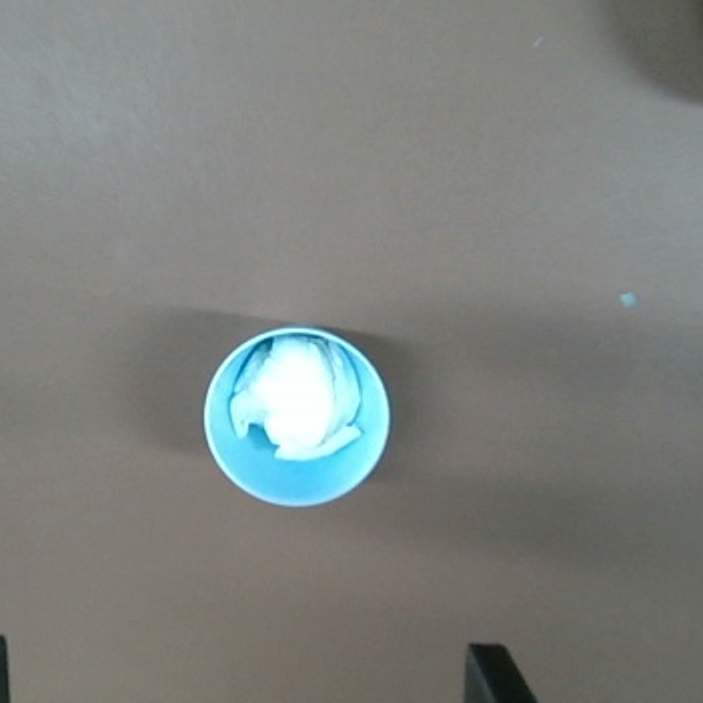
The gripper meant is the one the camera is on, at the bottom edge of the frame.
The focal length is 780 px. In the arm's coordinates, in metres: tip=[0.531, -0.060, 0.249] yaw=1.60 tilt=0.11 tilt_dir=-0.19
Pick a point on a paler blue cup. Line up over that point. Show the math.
Paler blue cup: at (273, 481)
Going straight down, the gripper lands at: (274, 440)
Offset right in the image ≈ 0.000 m
Offset up in the image ≈ -0.013 m
Image right, in the arm's axes = (cos(yaw), sin(yaw)) = (cos(1.60), sin(1.60)) = (-0.029, 1.000)
Image up, in the arm's axes = (-sin(yaw), cos(yaw)) = (-1.000, -0.029)
Move = offset right × image right + offset up × image up = 0.000 × (-0.029, 1.000) + (-0.013) × (-1.000, -0.029) = (0.013, 0.000) m
New position = tip + move = (0.531, -0.060) + (0.013, 0.000) = (0.544, -0.060) m
Distance to move = √(0.013² + 0.000²) = 0.013 m
Lined up before the move (within 0.02 m)? 0.013 < 0.02, so yes
